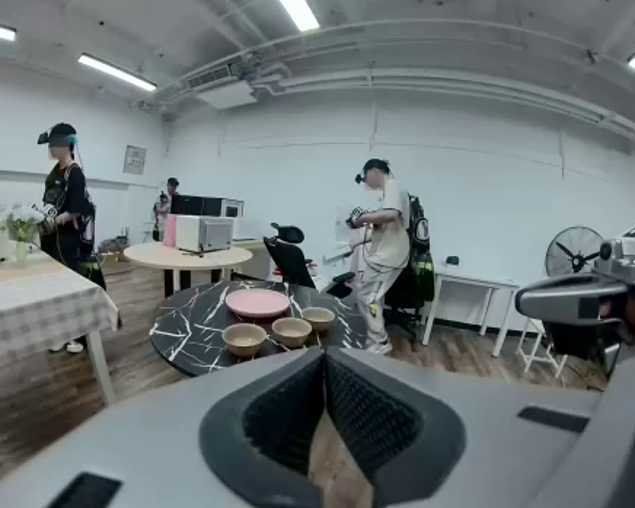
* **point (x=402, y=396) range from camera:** 0.063m
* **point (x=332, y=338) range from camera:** 0.680m
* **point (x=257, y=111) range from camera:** 3.090m
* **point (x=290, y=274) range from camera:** 1.817m
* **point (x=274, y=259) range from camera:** 1.873m
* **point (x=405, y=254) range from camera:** 1.596m
